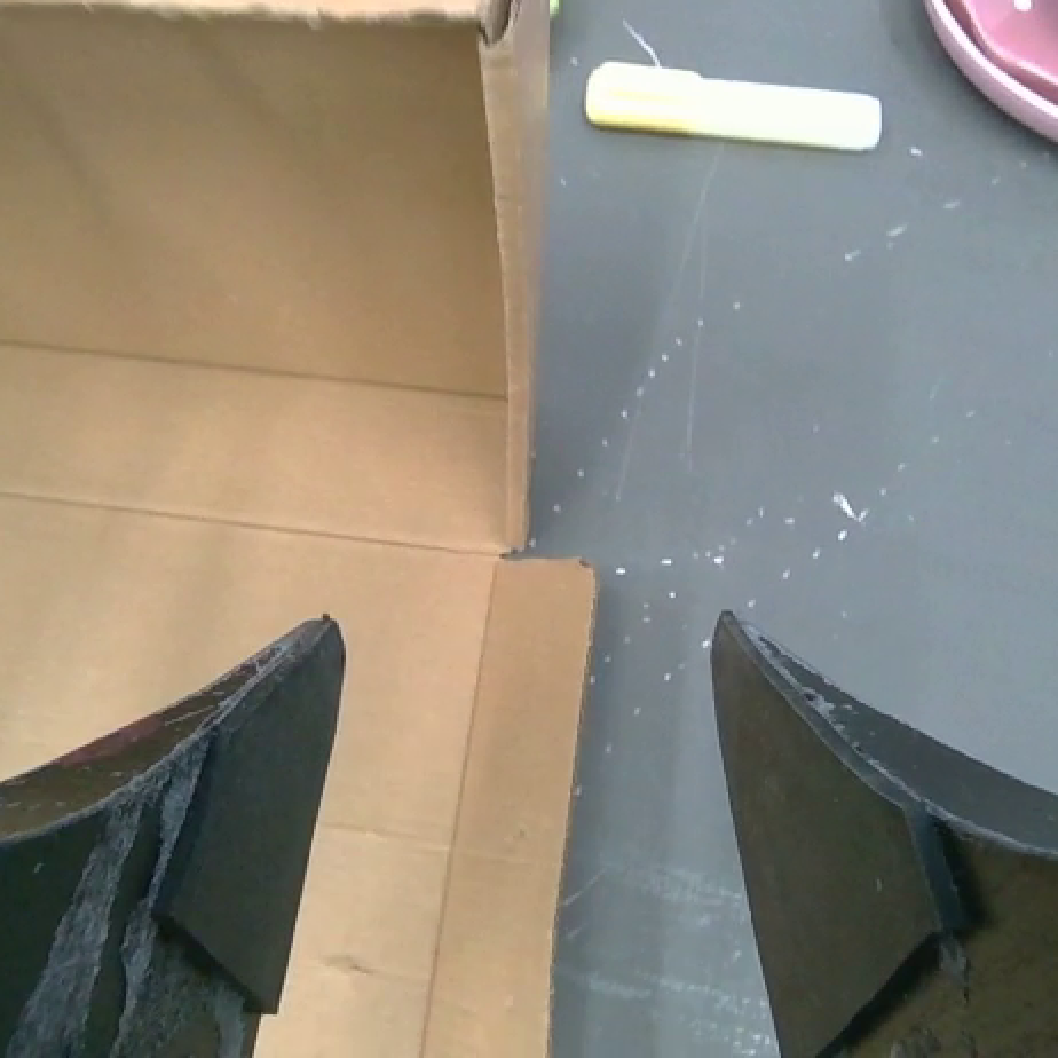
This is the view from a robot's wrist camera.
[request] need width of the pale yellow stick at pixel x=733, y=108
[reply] 23 mm
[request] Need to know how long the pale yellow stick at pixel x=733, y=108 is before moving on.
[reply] 119 mm
